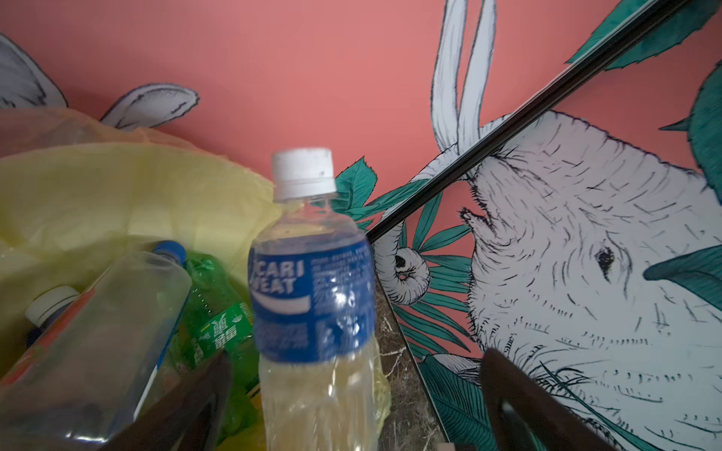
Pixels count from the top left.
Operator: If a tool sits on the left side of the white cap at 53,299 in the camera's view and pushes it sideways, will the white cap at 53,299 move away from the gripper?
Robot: No.
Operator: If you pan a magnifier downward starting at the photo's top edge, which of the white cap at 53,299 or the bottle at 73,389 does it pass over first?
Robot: The white cap.
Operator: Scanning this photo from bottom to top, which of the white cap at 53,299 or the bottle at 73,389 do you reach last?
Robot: The white cap.
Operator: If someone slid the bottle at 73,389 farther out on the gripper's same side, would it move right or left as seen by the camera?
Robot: Left.
